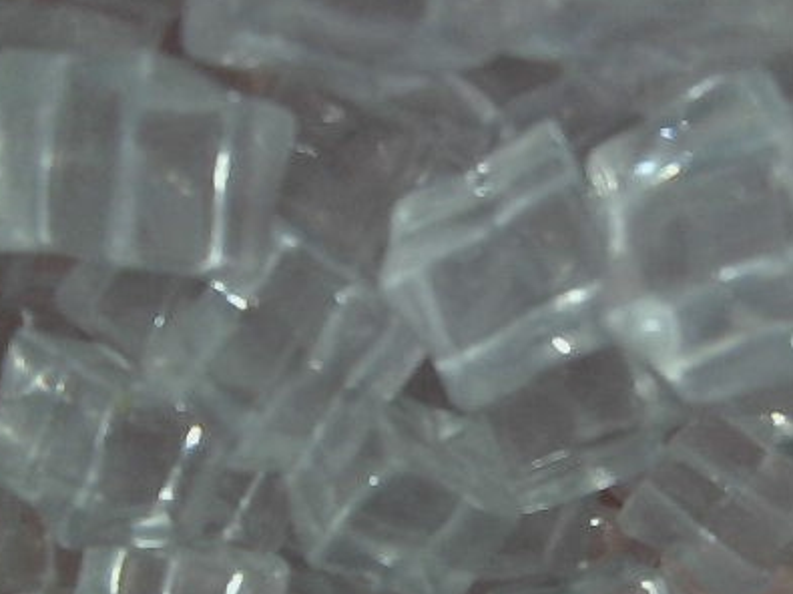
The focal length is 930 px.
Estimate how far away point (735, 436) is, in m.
0.14
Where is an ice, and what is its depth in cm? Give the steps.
Position in the image: (492, 265)
Edges: (407, 318), (593, 224)
Size in the image = √((593 - 407)² + (318 - 224)²) = 208 px
Physical size ≈ 2.3 cm
Distance = focal length · physical size / size in the image = 930 · 2.3 / 208 = 10.3 cm
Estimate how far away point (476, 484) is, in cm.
12.0
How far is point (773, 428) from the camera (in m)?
0.14
